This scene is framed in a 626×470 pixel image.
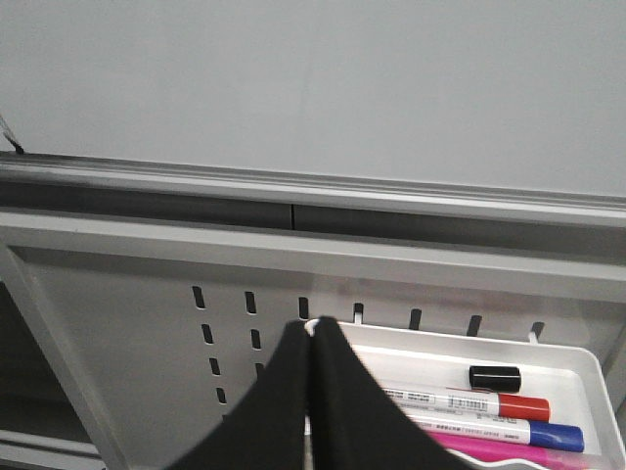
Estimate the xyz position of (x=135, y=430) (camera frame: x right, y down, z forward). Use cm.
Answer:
(-19.0, 21.5, 50.6)

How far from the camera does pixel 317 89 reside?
0.24 m

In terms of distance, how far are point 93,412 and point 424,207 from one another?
0.40 m

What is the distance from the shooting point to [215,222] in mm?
320

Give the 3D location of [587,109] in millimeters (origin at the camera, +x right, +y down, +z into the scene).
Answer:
(128, -55, 229)

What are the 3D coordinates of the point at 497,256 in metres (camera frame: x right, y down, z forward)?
(0.111, 0.019, 0.296)

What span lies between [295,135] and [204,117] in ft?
0.17

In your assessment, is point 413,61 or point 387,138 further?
point 387,138

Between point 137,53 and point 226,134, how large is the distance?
0.194 feet

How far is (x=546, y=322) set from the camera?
0.33m

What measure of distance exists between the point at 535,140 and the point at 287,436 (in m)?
0.22

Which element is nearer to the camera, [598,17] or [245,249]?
[598,17]

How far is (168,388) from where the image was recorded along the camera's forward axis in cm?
44.8

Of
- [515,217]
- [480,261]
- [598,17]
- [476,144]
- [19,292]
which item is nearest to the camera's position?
[598,17]

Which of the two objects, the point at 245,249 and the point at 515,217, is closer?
the point at 515,217

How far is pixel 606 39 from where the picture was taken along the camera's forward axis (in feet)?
0.69

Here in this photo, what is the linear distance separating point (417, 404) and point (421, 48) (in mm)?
224

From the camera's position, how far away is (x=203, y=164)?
11.06 inches

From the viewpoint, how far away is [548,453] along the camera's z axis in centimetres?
29.2

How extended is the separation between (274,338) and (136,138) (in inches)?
7.49

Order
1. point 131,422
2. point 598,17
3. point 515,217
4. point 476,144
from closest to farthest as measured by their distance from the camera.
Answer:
1. point 598,17
2. point 476,144
3. point 515,217
4. point 131,422

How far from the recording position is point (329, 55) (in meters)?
0.23

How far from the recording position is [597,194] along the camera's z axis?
0.846ft
